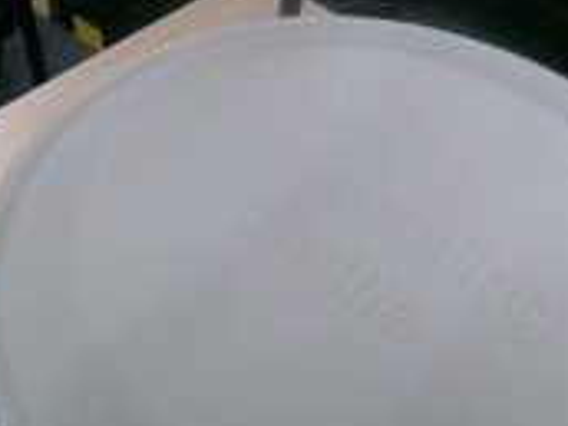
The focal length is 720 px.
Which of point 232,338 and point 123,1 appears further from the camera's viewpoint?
point 123,1

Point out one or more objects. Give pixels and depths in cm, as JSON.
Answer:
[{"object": "lid", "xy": [378, 315], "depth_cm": 7.1}]

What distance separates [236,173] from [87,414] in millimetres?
32

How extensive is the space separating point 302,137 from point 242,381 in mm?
33

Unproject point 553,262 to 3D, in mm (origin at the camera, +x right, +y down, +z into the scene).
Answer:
(28, 5, 77)

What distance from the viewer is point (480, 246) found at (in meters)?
0.077

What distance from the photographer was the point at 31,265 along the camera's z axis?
71mm

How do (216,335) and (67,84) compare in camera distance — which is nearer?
(216,335)

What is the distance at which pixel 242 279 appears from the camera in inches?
2.84

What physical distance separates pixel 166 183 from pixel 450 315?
3.3 centimetres

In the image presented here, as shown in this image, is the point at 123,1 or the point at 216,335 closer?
the point at 216,335

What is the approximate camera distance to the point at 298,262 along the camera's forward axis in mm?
74

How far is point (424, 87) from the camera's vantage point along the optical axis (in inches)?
3.65

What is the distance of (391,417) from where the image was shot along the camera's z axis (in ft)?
0.209

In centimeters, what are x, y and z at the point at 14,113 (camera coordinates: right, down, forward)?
(-17.0, -6.3, 44.5)

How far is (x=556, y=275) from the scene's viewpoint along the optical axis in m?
0.075

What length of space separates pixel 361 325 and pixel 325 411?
10 millimetres

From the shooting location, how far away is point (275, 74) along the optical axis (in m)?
0.092
